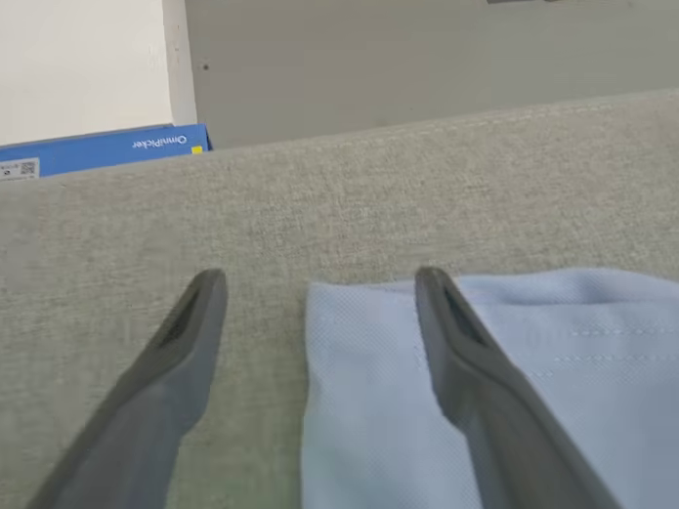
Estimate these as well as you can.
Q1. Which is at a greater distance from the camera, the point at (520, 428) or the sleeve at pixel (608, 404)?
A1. sleeve at pixel (608, 404)

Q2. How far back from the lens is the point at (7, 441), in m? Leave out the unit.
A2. 0.12

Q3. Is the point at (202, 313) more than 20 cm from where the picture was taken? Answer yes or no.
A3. no

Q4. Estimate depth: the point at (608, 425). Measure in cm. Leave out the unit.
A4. 14

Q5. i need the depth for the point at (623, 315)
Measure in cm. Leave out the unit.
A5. 15

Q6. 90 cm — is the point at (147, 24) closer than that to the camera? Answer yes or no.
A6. yes

